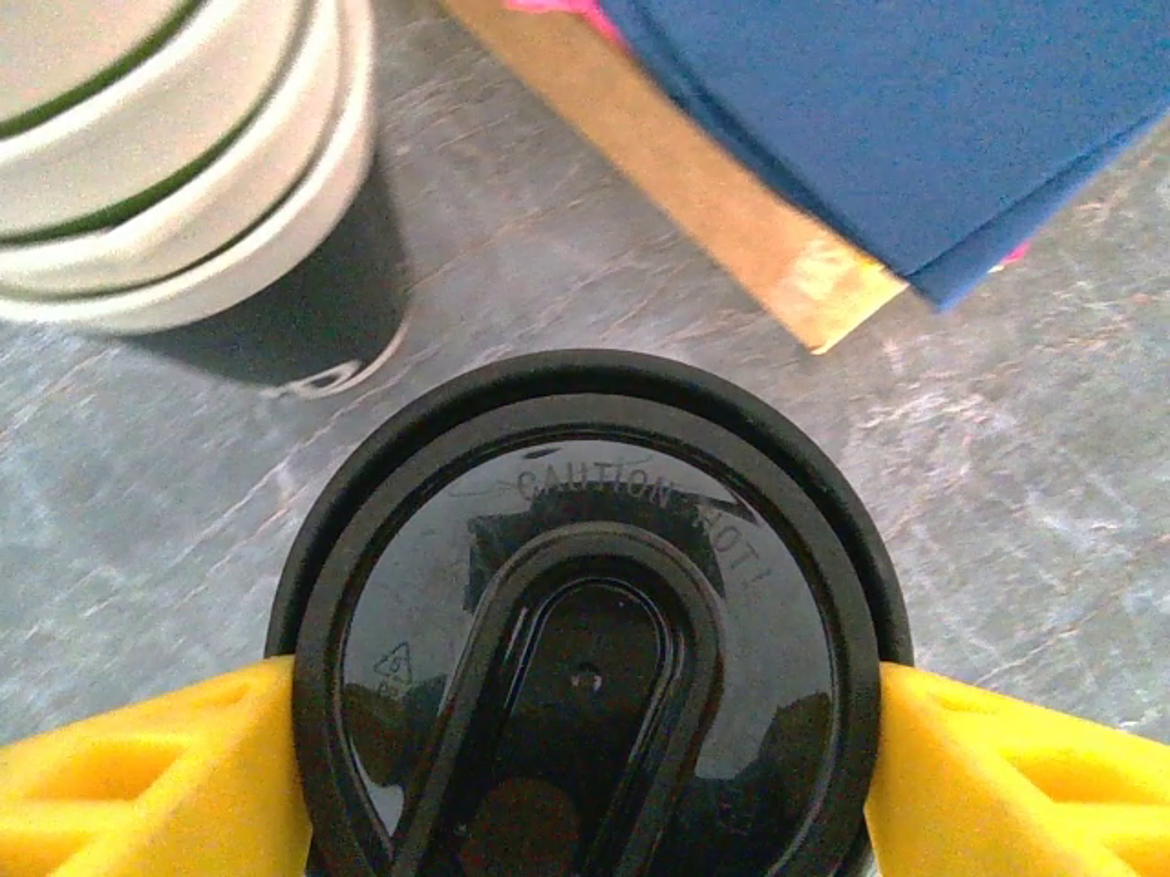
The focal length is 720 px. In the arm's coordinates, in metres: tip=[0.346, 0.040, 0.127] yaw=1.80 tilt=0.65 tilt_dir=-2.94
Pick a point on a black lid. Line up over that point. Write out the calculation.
Black lid: pixel (591, 612)
Spot straight below the gripper: (595, 701)
Offset right in the picture ≈ 0.000 m
Offset up in the picture ≈ 0.011 m
Picture right, in the arm's axes = (cos(yaw), sin(yaw)) = (cos(1.80), sin(1.80)) = (-0.227, 0.974)
Picture up, in the arm's axes = (-sin(yaw), cos(yaw)) = (-0.974, -0.227)
Move = offset right × picture right + offset up × picture up = 0.000 × (-0.227, 0.974) + 0.011 × (-0.974, -0.227) = (-0.011, -0.002) m
Target = tip + move = (0.346, 0.040) + (-0.011, -0.002) = (0.335, 0.038) m
Distance to move = √((-0.011)² + (-0.002)²) = 0.011 m
Lined up before the move (within 0.02 m)? 0.011 < 0.02, so yes
